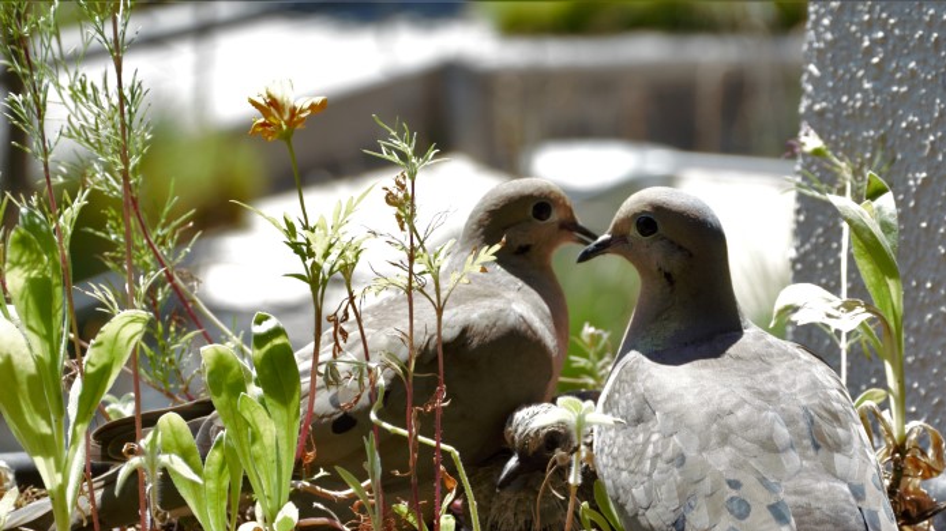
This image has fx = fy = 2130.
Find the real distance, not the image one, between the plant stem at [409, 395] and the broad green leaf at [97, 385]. ~0.121 m
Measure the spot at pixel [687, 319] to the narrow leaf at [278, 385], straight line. ~0.240 m
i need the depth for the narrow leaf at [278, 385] ~0.847 m
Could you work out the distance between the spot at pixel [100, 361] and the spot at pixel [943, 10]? ~0.486 m
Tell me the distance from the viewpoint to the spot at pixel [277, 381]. ~0.846 m
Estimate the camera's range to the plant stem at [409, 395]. ~0.836 m
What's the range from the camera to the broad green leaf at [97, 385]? ~0.820 m
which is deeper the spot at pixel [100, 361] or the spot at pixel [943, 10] the spot at pixel [943, 10]
